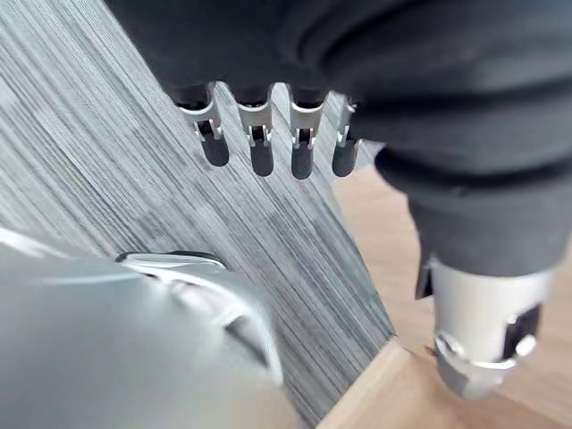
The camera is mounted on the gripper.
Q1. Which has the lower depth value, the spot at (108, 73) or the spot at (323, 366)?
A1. The spot at (108, 73).

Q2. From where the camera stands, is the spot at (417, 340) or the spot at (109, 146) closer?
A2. The spot at (109, 146).

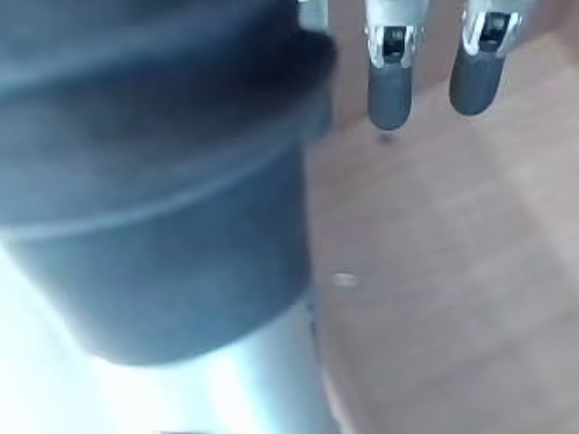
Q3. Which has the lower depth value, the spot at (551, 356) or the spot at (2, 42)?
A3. The spot at (2, 42).

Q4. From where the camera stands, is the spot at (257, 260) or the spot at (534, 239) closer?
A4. The spot at (257, 260).

